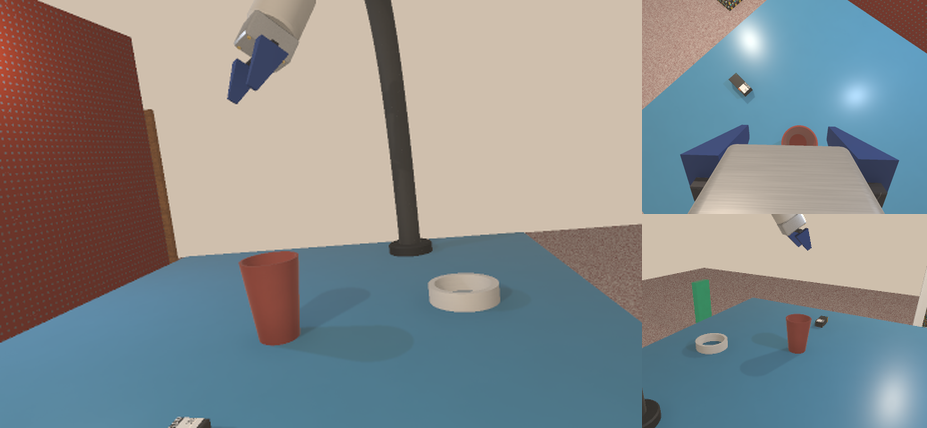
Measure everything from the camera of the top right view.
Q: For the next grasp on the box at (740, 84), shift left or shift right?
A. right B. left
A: B
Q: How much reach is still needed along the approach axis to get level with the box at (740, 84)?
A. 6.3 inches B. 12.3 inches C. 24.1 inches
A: B
